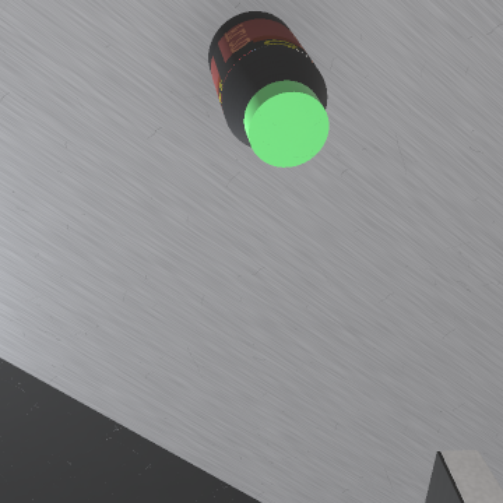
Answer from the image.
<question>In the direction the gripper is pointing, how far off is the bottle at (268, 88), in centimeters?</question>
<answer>About 18.8 cm.</answer>
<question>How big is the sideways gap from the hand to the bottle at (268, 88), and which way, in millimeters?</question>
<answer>Right by 49 mm.</answer>
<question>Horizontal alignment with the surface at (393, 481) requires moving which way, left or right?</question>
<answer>Right.</answer>
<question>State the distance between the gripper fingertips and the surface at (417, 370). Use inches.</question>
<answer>About 14.9 in.</answer>
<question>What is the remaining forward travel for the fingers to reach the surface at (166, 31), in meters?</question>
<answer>About 0.275 m.</answer>
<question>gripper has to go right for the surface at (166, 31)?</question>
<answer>Yep.</answer>
